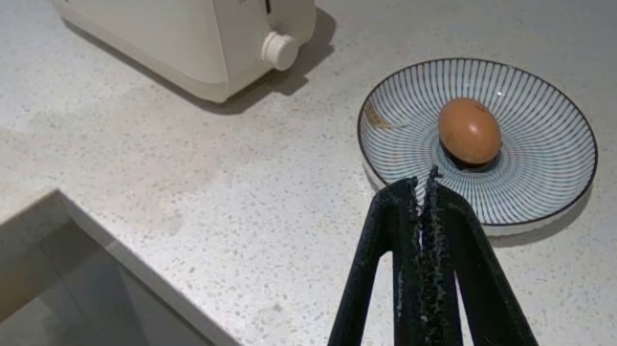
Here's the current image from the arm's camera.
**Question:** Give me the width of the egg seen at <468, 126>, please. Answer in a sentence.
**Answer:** For the egg seen at <468, 126>, the width is 54 mm.

